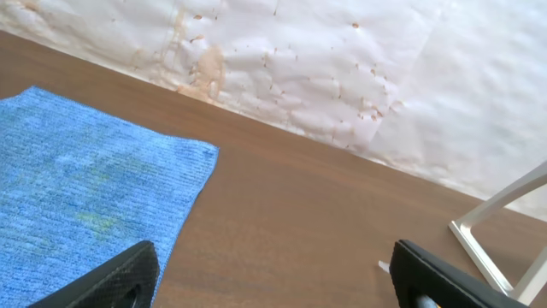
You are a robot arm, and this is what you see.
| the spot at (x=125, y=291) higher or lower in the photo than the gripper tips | lower |
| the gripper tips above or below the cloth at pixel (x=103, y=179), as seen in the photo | below |
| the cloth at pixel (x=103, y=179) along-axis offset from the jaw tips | 19 centimetres |
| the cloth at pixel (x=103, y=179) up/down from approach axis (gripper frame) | down: 9 centimetres |
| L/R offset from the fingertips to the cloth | left: 20 centimetres |
